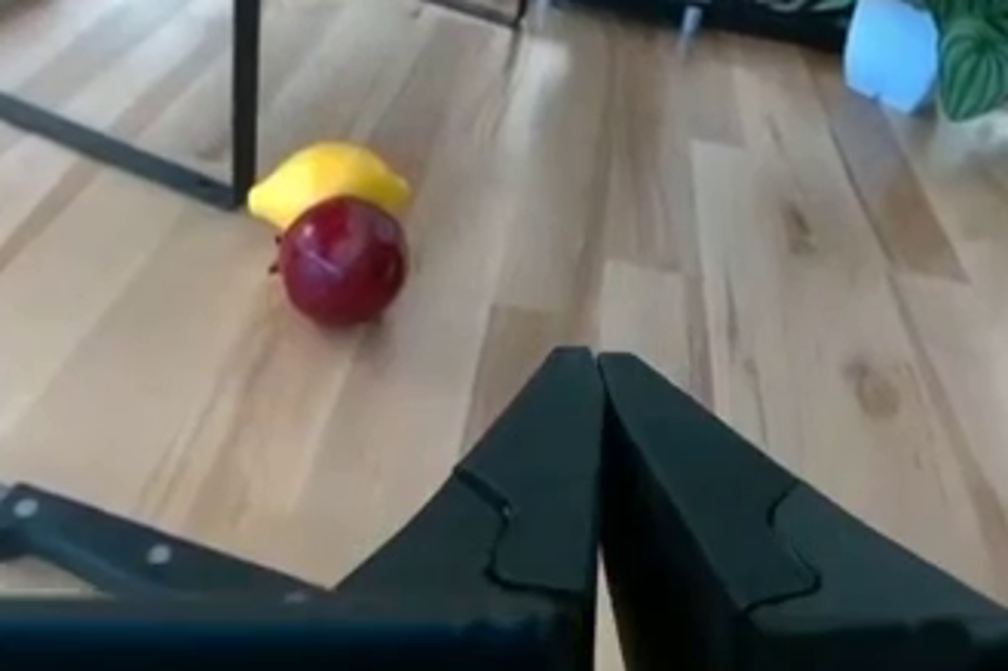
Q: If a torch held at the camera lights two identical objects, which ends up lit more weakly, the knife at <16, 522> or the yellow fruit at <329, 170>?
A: the yellow fruit
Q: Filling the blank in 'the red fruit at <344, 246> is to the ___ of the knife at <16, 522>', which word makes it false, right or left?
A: left
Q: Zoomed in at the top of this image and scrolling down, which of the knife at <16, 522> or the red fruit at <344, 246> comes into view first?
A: the red fruit
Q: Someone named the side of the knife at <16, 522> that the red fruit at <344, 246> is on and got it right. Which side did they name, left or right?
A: right
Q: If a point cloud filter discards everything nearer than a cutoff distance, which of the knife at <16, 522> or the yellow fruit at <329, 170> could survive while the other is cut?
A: the yellow fruit
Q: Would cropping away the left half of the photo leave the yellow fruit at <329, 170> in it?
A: no
